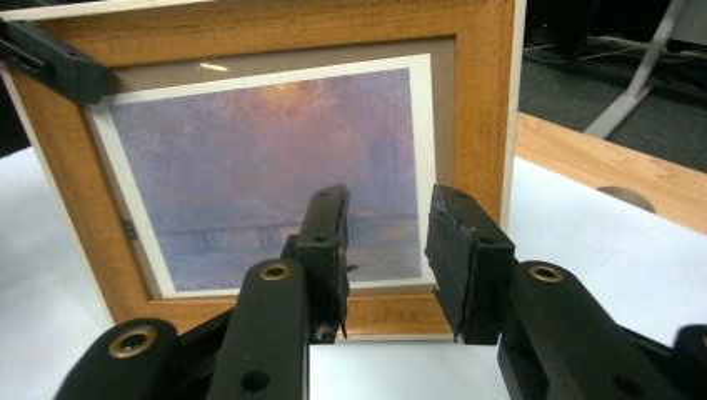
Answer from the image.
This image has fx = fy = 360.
Looking at this photo, what's the depth of the surface at (199,229)?
[A] 31.1 cm
[B] 46.4 cm
[C] 20.8 cm
Answer: [C]
Please tell me whether the surface at (209,290) or the surface at (651,132) is farther from the camera.
[A] the surface at (651,132)
[B] the surface at (209,290)
Answer: [A]
Which object has the greater depth, the surface at (77,320) or the surface at (82,17)?
[A] the surface at (77,320)
[B] the surface at (82,17)
Answer: [A]
How far away does the surface at (265,212) sit from the point where this was shot?
[A] 20.1 cm
[B] 11.4 cm
Answer: [A]
the depth at the surface at (237,114)?
[A] 81.0 cm
[B] 18.1 cm
[C] 8.5 cm
[D] 38.2 cm
Answer: [B]
